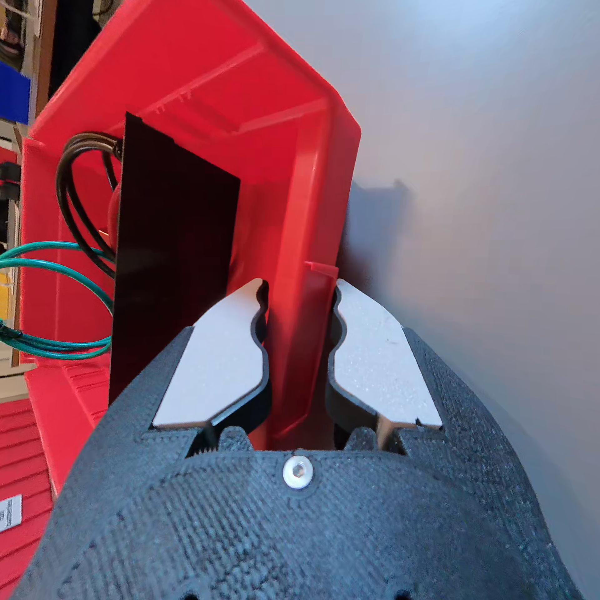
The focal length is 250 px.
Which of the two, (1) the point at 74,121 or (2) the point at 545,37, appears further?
(1) the point at 74,121

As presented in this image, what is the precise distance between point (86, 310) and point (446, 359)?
347mm

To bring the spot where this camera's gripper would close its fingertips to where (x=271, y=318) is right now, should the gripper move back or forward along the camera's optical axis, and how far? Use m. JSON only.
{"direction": "back", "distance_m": 0.036}

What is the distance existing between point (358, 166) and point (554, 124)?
78 mm

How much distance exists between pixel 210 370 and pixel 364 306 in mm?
64

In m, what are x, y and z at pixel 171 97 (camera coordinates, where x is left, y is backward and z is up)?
(0.056, -0.110, 0.089)

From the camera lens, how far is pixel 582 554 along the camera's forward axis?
8.7cm

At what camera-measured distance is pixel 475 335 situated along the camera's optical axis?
107 mm

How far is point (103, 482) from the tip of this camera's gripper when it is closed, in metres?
0.111

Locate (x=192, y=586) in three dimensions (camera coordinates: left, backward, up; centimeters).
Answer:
(1.6, -3.7, -4.2)

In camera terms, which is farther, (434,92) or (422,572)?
(434,92)

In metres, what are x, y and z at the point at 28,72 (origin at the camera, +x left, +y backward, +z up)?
(1.216, -1.129, 1.021)

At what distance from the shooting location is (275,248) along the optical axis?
165 millimetres

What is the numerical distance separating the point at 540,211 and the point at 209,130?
0.150 m

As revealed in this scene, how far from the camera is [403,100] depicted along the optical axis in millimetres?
126

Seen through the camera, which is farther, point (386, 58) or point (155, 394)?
point (386, 58)

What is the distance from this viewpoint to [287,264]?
10.2 cm

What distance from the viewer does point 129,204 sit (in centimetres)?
13.0

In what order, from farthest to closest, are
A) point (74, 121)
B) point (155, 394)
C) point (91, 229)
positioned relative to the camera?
point (91, 229) > point (74, 121) > point (155, 394)

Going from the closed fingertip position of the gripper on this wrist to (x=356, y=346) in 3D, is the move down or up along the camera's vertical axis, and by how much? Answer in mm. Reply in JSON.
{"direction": "down", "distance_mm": 25}

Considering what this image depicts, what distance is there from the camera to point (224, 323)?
9.5 centimetres

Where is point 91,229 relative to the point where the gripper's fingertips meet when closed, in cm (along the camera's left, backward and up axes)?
(16.2, -5.2, 4.6)

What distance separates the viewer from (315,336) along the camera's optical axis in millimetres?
116

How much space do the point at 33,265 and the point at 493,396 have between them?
0.921 feet

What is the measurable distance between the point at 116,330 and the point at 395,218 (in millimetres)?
165

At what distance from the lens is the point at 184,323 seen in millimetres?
177

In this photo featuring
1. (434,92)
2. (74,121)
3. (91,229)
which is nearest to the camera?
(434,92)
